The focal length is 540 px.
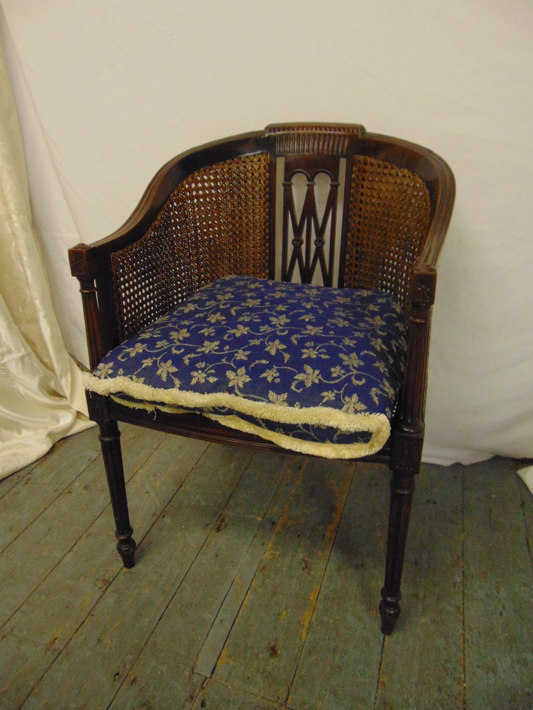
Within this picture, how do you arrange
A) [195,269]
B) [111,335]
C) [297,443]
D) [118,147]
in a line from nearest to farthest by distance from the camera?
[297,443], [111,335], [195,269], [118,147]

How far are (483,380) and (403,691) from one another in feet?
2.75

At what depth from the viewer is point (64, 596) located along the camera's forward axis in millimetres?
1163

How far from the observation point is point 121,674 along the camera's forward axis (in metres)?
1.01

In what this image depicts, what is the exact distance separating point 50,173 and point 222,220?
69cm

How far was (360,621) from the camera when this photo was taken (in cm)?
111

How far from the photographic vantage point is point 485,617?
1.12 meters

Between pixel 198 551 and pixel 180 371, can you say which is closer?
pixel 180 371

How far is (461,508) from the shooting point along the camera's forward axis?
55.6 inches

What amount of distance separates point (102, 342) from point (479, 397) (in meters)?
1.05

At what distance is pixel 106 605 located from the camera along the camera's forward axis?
1142 millimetres

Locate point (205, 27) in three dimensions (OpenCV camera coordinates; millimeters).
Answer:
(-156, -834, 1373)

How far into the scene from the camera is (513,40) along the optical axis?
1178 mm

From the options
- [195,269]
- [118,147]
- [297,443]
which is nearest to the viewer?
[297,443]

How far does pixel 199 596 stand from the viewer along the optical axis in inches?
45.6

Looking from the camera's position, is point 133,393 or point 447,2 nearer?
point 133,393

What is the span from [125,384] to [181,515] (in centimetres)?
54

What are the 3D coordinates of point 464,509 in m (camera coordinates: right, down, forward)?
(0.52, 0.40, 1.41)

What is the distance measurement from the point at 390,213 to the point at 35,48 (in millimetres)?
1147

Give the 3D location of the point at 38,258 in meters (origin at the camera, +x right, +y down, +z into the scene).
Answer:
(-0.69, -0.29, 1.62)

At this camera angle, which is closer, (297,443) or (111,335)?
(297,443)

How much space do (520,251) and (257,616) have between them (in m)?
1.06

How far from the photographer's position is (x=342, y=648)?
1057mm
